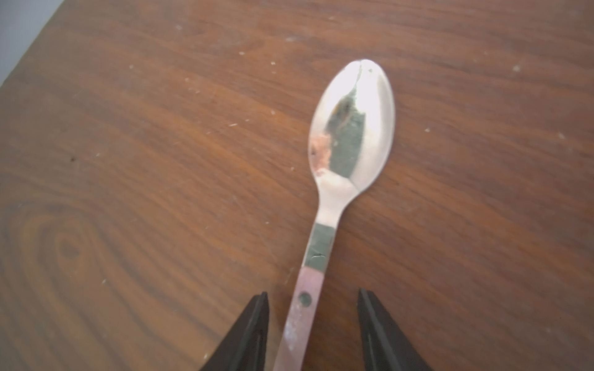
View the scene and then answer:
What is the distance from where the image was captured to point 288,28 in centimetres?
14.6

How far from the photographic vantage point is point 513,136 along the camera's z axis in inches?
3.88

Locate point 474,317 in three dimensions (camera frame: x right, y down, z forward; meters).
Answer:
(0.070, 0.050, 0.085)

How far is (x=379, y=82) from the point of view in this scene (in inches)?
4.14

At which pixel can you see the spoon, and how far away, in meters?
(322, 225), 0.099 meters

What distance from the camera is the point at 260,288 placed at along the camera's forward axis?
10.5cm

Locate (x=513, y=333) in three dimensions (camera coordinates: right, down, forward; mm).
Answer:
(83, 54, 82)

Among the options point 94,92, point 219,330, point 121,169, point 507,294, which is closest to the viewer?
point 507,294

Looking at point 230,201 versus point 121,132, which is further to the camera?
point 121,132

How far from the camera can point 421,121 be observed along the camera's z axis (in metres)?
0.109

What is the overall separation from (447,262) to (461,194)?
30mm

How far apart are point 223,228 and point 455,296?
0.116 meters

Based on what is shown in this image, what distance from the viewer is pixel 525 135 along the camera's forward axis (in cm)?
9.8

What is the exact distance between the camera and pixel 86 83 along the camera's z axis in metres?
0.181

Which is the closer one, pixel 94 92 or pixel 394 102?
pixel 394 102

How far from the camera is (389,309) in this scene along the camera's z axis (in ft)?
0.305

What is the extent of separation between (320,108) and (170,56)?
0.142 meters

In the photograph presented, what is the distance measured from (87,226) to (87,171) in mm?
40
